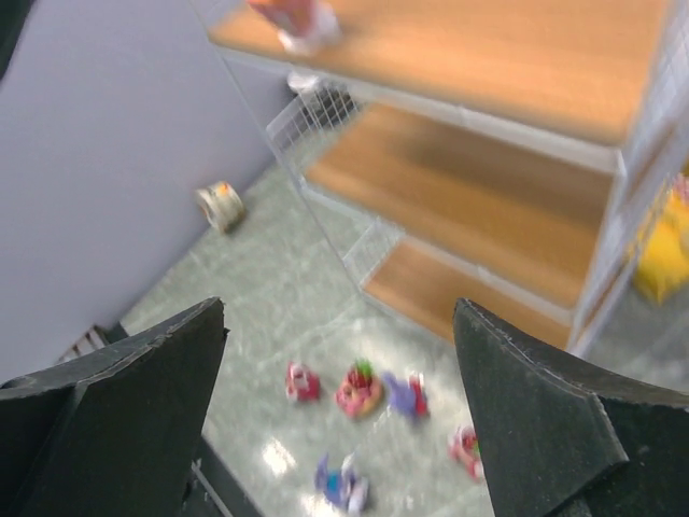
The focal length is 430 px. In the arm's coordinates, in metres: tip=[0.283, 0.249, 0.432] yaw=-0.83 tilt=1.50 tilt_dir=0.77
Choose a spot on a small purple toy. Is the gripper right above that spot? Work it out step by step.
Small purple toy: pixel (342, 487)
Going straight down, the gripper lands at: (468, 478)
Offset right in the image ≈ -0.133 m
Offset up in the image ≈ -0.011 m
Image right, in the arm's axes = (cos(yaw), sin(yaw)) = (cos(-0.83), sin(-0.83)) = (0.675, -0.738)
Image up, in the arm's axes = (-sin(yaw), cos(yaw)) = (0.738, 0.675)
Move = offset right × image right + offset up × image up = -0.133 × (0.675, -0.738) + (-0.011) × (0.738, 0.675) = (-0.098, 0.091) m
Goal = tip + move = (0.283, 0.249) + (-0.098, 0.091) = (0.185, 0.340) m
Distance to move = √((-0.098)² + 0.091²) = 0.134 m
Lined up (within 0.02 m)? 0.134 ≥ 0.02, so no
